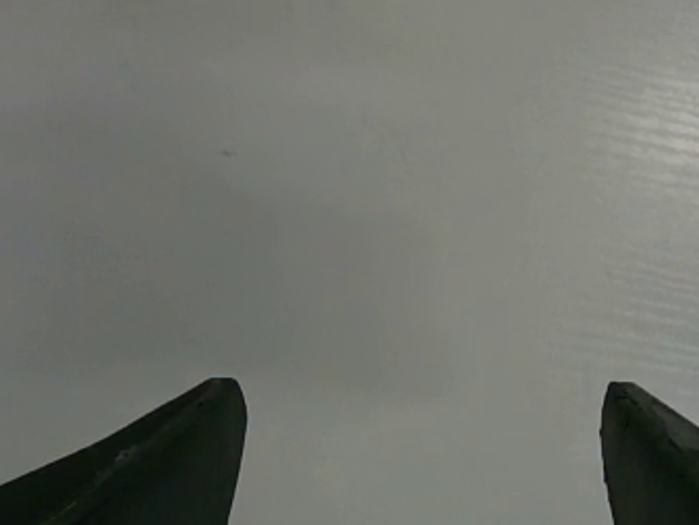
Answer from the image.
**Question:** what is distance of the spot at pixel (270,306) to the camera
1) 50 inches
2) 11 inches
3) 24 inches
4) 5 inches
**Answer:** 2) 11 inches

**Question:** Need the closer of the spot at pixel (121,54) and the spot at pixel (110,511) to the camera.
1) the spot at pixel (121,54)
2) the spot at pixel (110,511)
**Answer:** 2) the spot at pixel (110,511)

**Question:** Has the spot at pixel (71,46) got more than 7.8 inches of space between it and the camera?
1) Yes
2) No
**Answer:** 1) Yes

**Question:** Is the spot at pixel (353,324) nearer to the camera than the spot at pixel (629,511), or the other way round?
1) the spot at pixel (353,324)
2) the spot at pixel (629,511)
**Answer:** 2) the spot at pixel (629,511)

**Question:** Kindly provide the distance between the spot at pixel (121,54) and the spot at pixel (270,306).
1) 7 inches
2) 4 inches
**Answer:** 2) 4 inches

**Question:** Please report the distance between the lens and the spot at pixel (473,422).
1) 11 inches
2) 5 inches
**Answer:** 1) 11 inches

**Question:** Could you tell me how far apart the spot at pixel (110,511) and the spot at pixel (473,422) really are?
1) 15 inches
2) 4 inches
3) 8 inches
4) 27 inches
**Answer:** 3) 8 inches

